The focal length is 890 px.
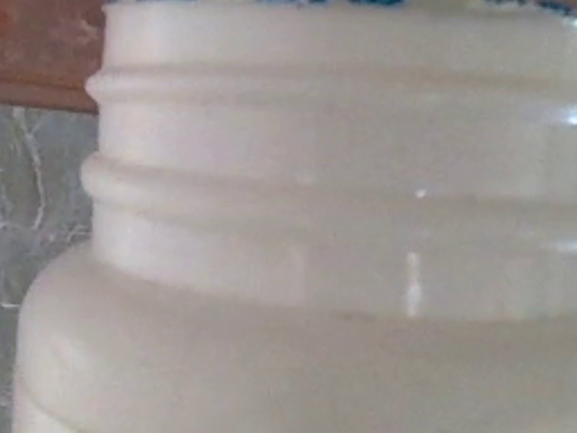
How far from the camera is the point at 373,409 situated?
0.162 feet

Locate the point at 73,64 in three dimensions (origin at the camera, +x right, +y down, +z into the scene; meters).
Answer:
(-0.018, -0.013, 0.075)

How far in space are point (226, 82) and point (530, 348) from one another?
2.4 cm

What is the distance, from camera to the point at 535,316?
55mm

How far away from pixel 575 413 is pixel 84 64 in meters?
0.048

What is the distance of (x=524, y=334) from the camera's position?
5.4 cm

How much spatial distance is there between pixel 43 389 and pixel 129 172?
15 mm

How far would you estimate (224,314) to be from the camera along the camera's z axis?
5.3 cm

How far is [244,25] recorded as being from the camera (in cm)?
5.2

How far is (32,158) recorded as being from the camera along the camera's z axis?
11.6 cm

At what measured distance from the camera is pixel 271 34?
51mm

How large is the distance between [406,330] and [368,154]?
11 mm

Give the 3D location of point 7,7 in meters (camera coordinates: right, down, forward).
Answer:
(-0.022, -0.017, 0.071)

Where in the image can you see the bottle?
[345,398]

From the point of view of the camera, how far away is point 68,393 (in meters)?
0.055
